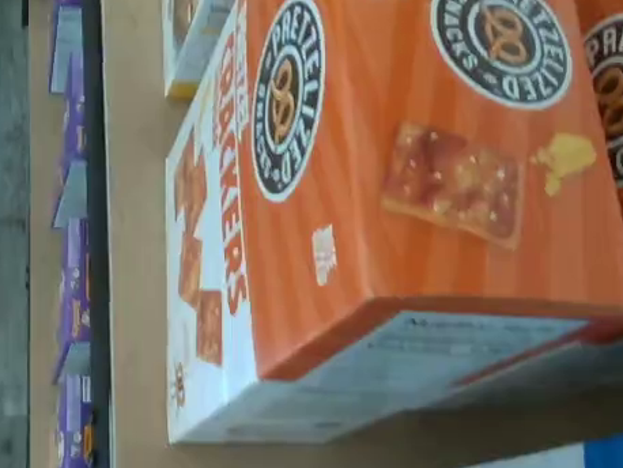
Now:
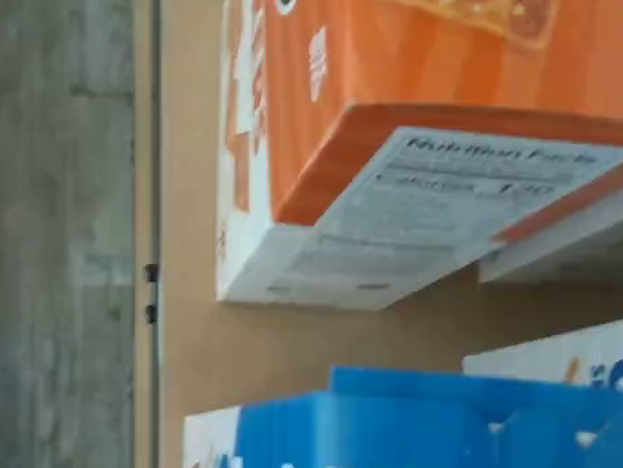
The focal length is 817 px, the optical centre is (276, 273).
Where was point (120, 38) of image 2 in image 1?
[13, 168]
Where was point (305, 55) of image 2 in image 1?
[305, 243]
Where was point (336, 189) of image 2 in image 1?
[330, 354]
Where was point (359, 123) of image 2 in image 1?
[372, 308]
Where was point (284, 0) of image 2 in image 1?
[273, 189]
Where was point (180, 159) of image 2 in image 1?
[129, 306]
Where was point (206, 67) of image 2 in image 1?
[150, 219]
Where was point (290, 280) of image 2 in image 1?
[252, 424]
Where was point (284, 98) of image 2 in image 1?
[277, 273]
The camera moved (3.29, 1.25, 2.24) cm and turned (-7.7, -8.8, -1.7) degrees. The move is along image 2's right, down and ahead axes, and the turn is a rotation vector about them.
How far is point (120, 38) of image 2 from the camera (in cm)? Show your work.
In image 1: (13, 168)
Lens distortion: small
Corrected for the turn = (13, 168) rotated by (7.7, 8.8, 1.7) degrees = (146, 54)
Shift in x = 146 − 120 = 26 px
Pixels from centre = 146 − 276 = -130 px
Depth = (focal length × move right − pixels from centre × move ahead) ÷ shift = (817 × 3.29 − (-130) × 2.24) ÷ 26 = (2687.93 − (-291.2)) ÷ 26 = 2979.13 ÷ 26 = 114.6 cm
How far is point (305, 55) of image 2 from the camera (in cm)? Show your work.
In image 1: (305, 243)
Lens distortion: small
Corrected for the turn = (305, 243) rotated by (7.7, 8.8, 1.7) degrees = (436, 133)
Shift in x = 436 − 305 = 131 px
Pixels from centre = 436 − 276 = 160 px
Depth = (focal length × move right − pixels from centre × move ahead) ÷ shift = (817 × 3.29 − 160 × 2.24) ÷ 131 = (2687.93 − 358.4) ÷ 131 = 2329.53 ÷ 131 = 17.8 cm
